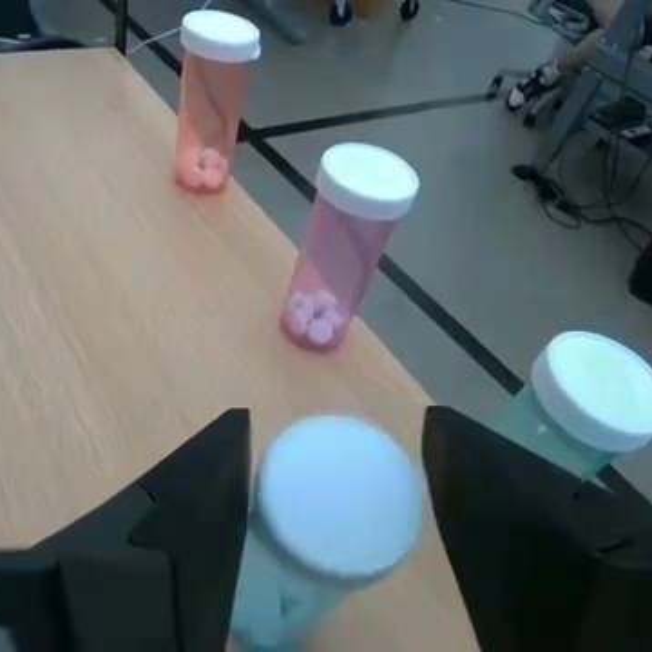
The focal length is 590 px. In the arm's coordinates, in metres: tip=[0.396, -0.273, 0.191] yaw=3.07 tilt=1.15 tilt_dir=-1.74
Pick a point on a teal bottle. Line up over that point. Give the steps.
Teal bottle: at (589, 415)
Going straight down, the gripper lands at: (336, 429)
Gap right in the image ≈ 0.051 m
Gap up in the image ≈ 0.006 m
Image right, in the arm's axes = (cos(yaw), sin(yaw)) = (cos(3.07), sin(3.07)) = (-0.997, 0.072)
Image up, in the arm's axes = (-sin(yaw), cos(yaw)) = (-0.072, -0.997)
Move = gap right · image right + gap up · image up = 0.051 · (-0.997, 0.072) + 0.006 · (-0.072, -0.997) = (-0.051, -0.002) m
New position = tip + move = (0.396, -0.273) + (-0.051, -0.002) = (0.345, -0.275) m
Length of the move = √((-0.051)² + (-0.002)²) = 0.051 m
Lined up to begin with (within 0.02 m)? 0.051 ≥ 0.02, so no
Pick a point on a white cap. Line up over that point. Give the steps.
White cap: at (330, 493)
Going straight down, the gripper lands at: (336, 429)
Gap right in the image ≈ -0.005 m
Gap up in the image ≈ -0.018 m
Image right, in the arm's axes = (cos(yaw), sin(yaw)) = (cos(3.07), sin(3.07)) = (-0.997, 0.072)
Image up, in the arm's axes = (-sin(yaw), cos(yaw)) = (-0.072, -0.997)
Move = gap right · image right + gap up · image up = -0.005 · (-0.997, 0.072) + (-0.018) · (-0.072, -0.997) = (0.006, 0.018) m
New position = tip + move = (0.396, -0.273) + (0.006, 0.018) = (0.402, -0.255) m
Length of the move = √(0.006² + 0.018²) = 0.019 m
Lined up to begin with (within 0.02 m)? 0.019 < 0.02, so yes
